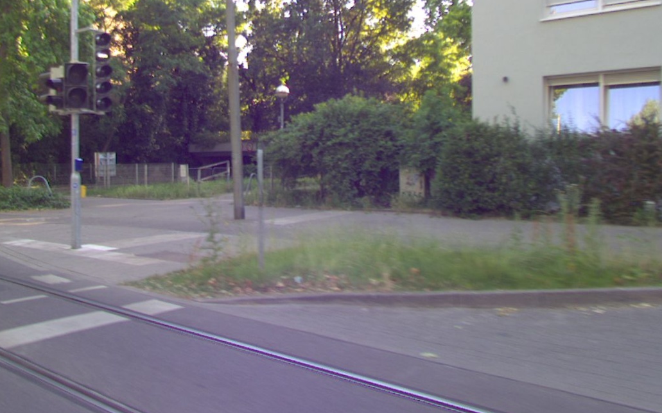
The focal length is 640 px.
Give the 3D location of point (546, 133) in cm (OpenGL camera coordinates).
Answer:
(461, 157, -1451)

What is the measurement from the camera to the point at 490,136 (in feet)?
48.6

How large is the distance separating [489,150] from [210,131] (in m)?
30.6

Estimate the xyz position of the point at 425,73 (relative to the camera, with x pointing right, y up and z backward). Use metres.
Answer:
(6.41, 8.98, -44.81)

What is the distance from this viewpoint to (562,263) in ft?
24.5

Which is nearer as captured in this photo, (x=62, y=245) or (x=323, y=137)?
(x=62, y=245)

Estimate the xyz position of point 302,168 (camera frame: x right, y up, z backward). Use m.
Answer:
(-0.88, 1.11, -19.24)

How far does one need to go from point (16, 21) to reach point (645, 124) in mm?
19140

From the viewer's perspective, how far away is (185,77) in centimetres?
3358

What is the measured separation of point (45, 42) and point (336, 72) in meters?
17.1

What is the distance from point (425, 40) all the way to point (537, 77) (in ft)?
101

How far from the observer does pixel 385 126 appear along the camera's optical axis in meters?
17.9

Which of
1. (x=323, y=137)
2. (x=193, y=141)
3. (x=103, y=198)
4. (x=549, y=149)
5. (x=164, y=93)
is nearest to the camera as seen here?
(x=549, y=149)

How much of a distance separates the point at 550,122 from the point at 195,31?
27066mm

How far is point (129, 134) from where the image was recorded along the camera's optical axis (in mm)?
36661

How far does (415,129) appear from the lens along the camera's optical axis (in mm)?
16885

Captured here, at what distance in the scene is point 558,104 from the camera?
52.8 ft

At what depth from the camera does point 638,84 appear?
15.1 m

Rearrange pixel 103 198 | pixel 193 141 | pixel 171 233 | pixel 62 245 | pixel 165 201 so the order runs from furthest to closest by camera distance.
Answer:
pixel 193 141 > pixel 103 198 > pixel 165 201 > pixel 171 233 > pixel 62 245

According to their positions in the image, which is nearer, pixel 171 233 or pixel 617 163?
pixel 171 233

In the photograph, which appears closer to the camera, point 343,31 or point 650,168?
point 650,168

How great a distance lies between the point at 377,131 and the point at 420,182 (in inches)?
76.5

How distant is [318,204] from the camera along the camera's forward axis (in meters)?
17.9
